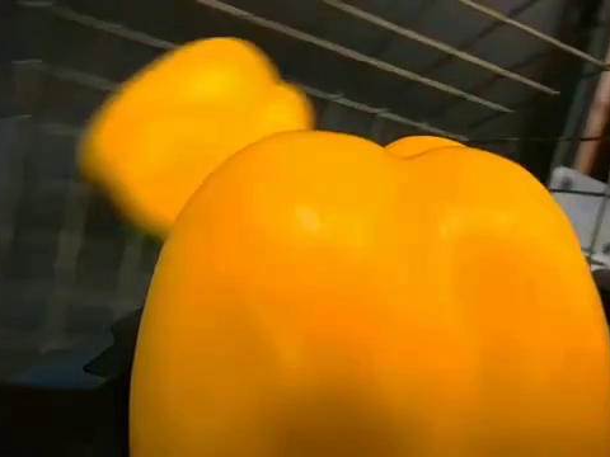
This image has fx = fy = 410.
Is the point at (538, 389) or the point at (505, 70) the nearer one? the point at (538, 389)
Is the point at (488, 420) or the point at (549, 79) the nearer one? the point at (488, 420)
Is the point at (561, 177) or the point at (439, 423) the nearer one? the point at (439, 423)
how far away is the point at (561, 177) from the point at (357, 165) 0.274 m
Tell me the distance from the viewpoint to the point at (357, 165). 0.065 m
